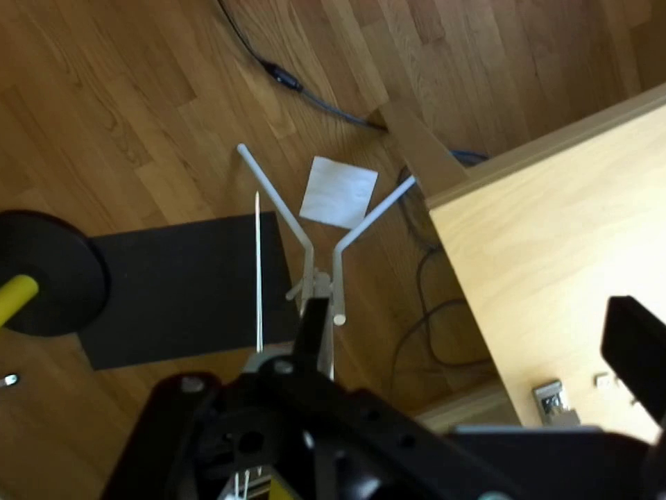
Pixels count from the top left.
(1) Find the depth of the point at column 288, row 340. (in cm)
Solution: approx. 148.5 cm
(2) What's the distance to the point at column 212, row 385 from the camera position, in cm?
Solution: approx. 11.2 cm
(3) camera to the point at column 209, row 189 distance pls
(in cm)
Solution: approx. 129.8 cm
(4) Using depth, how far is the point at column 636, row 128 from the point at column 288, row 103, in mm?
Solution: approx. 850 mm
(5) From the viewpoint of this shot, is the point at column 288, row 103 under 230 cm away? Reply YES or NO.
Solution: YES
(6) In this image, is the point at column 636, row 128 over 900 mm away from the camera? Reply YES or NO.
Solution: NO
